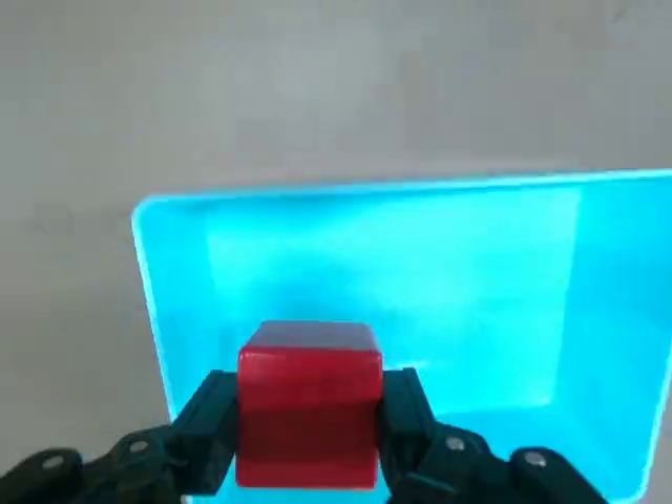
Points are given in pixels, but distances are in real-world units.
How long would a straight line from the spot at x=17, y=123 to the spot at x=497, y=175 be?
13.7 inches
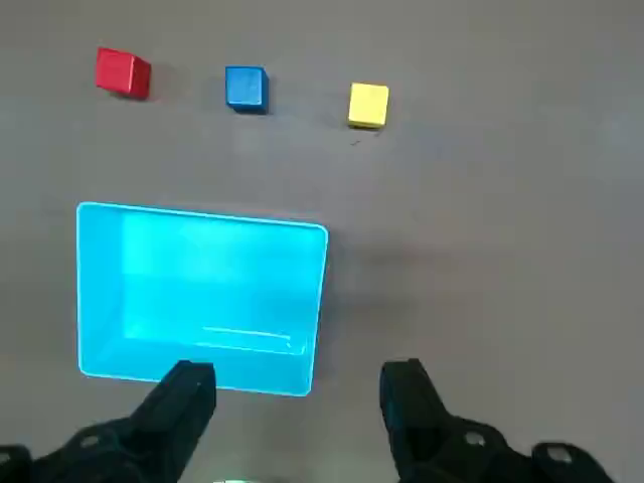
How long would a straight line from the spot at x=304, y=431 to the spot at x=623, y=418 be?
21.4 inches
